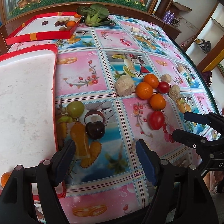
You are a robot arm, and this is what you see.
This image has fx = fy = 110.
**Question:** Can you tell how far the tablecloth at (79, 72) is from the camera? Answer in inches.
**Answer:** 8.0 in

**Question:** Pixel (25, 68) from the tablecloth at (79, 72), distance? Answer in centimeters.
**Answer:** 13.4 cm

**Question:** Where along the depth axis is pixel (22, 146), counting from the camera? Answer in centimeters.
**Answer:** 11.5 cm

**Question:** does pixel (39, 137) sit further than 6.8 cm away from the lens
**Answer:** yes

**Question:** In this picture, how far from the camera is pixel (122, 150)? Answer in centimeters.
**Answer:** 16.2 cm

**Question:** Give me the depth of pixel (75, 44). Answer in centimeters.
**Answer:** 23.7 cm

